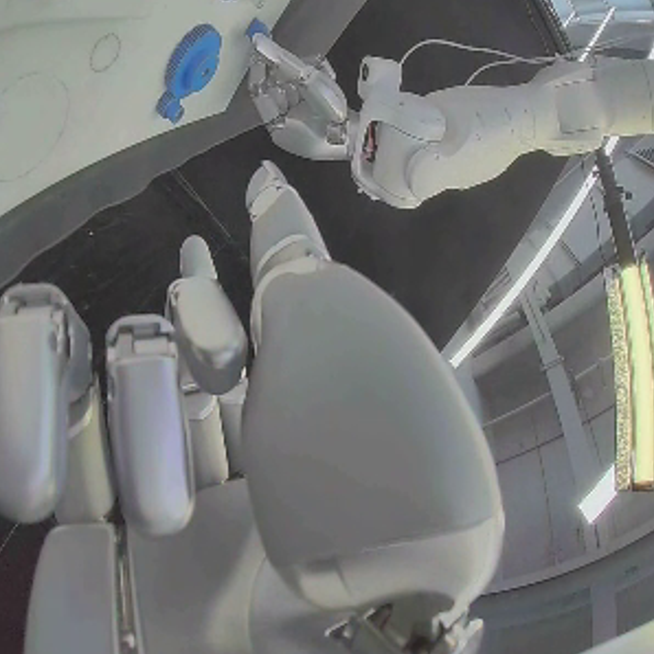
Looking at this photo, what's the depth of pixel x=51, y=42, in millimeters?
Looks like 74 mm.
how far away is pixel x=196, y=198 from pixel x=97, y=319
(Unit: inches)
Around 15.2 in, point to point.
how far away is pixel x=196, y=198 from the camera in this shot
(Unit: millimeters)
Approximately 756 mm.
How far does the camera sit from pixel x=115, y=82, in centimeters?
Pixel x=115, y=82 sits about 13.9 cm away.
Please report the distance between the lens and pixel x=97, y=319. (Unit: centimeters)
Approximately 58.3 cm.
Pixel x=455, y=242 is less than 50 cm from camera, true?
no
